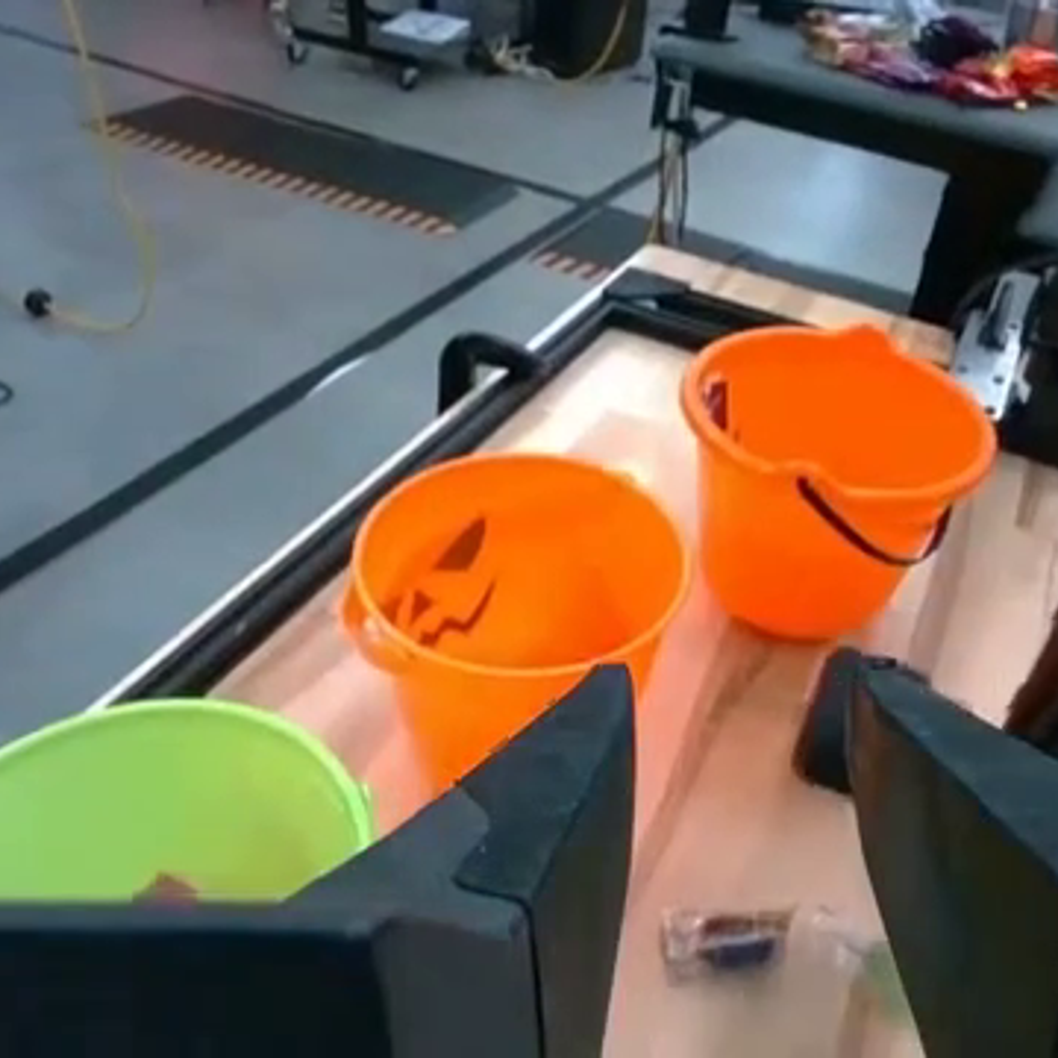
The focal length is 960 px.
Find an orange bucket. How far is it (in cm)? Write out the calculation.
Pixel: (841, 436)
Opposite edges: (827, 332), (864, 621)
Span in pixels = √((864 − 827)² + (621 − 332)²) = 291 px
True span ≈ 17.4 cm
Depth = focal length × true span / span in pixels = 960 × 17.4 / 291 = 57.4 cm
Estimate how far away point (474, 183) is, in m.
3.395
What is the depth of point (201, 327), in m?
2.447
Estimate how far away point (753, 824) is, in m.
0.459
